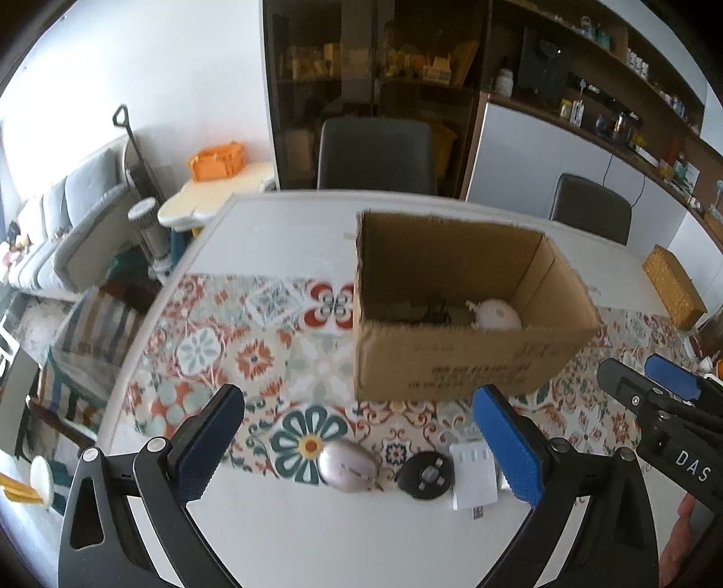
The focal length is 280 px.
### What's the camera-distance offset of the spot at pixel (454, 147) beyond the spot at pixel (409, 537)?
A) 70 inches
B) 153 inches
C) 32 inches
C

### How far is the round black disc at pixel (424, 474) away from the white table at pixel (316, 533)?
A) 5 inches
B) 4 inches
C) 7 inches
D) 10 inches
A

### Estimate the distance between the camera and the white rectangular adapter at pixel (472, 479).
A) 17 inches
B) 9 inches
B

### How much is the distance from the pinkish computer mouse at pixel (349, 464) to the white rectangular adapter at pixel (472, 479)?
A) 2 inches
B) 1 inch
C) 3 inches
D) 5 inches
D

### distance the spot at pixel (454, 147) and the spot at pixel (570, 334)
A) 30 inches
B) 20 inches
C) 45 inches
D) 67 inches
C

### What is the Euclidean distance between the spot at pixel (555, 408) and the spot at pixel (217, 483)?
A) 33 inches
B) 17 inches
B

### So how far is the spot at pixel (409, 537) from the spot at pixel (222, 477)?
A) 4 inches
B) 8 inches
B

